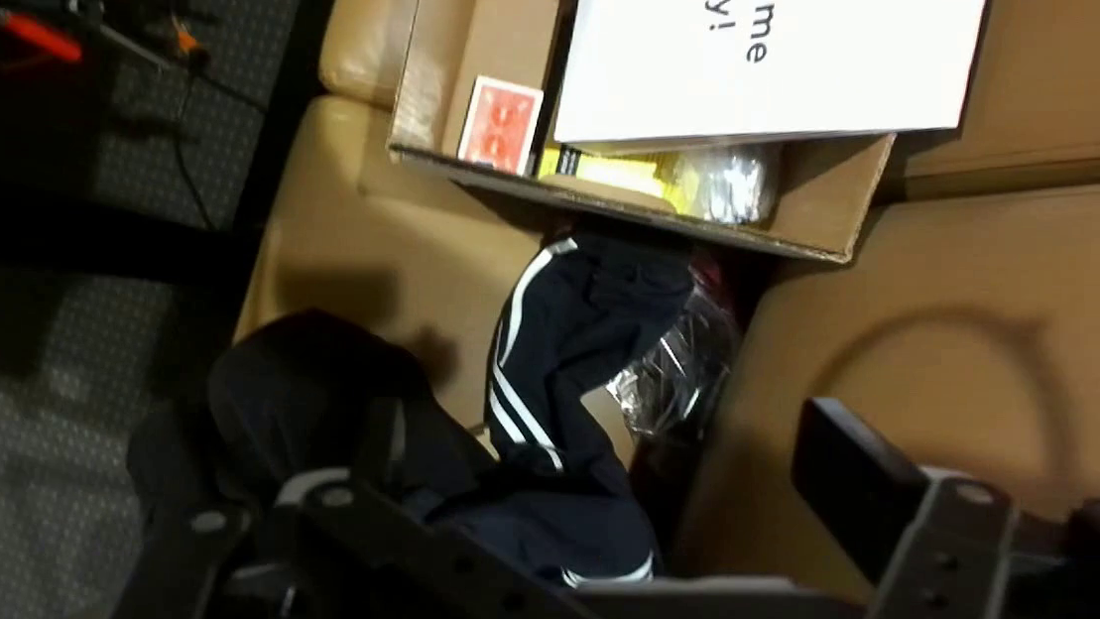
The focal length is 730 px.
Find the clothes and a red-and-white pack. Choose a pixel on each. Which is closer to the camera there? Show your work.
Clothes: at (564, 522), depth ≈ 51.4 cm
Red-and-white pack: at (500, 124), depth ≈ 70.7 cm
Depths: 51.4 < 70.7
Closer to the camera: clothes
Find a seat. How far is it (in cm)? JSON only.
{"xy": [415, 229], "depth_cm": 74.9}
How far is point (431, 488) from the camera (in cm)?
57.8
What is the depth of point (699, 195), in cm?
63.2
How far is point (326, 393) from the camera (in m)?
0.592
